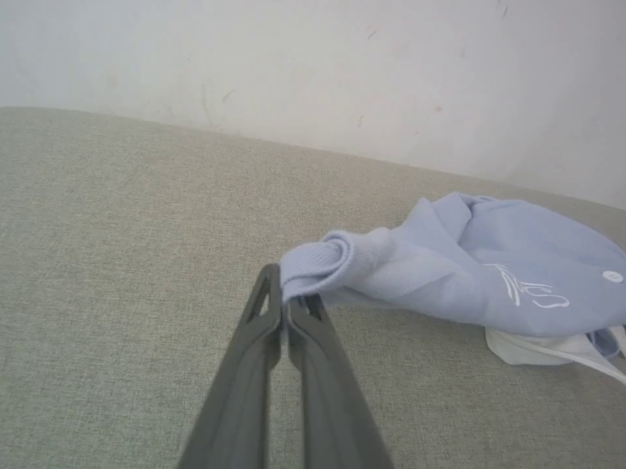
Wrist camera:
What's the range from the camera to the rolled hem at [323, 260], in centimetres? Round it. 10cm
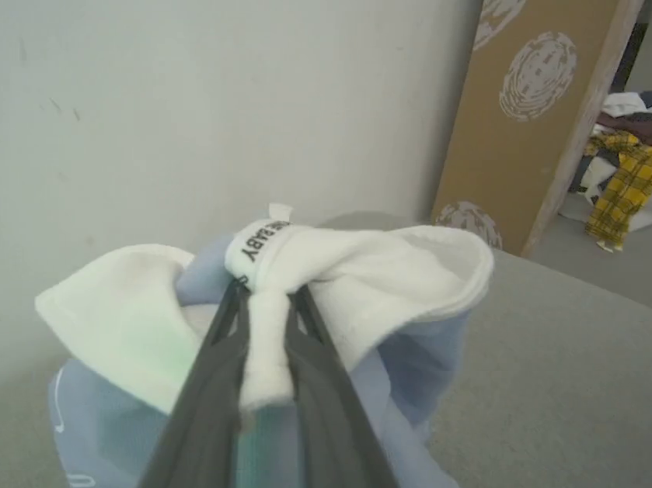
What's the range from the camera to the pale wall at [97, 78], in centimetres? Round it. 39cm
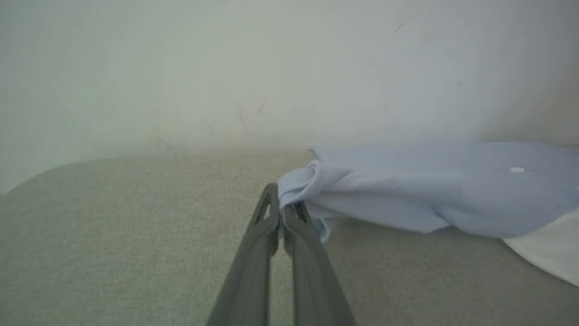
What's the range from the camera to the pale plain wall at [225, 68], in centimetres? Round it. 32cm
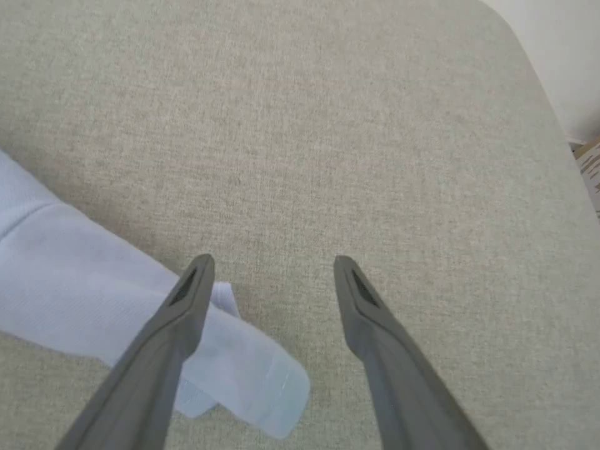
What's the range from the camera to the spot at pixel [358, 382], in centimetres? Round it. 15cm
